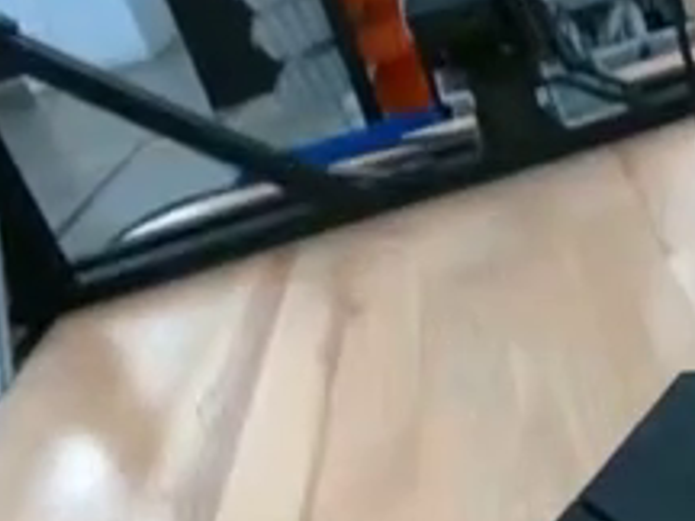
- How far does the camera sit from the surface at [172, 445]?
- roughly 57.5 centimetres
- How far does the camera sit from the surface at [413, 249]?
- roughly 70.2 centimetres
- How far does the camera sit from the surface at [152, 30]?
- roughly 557.1 centimetres
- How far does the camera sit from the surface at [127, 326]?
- roughly 76.8 centimetres
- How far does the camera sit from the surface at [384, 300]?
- roughly 64.3 centimetres
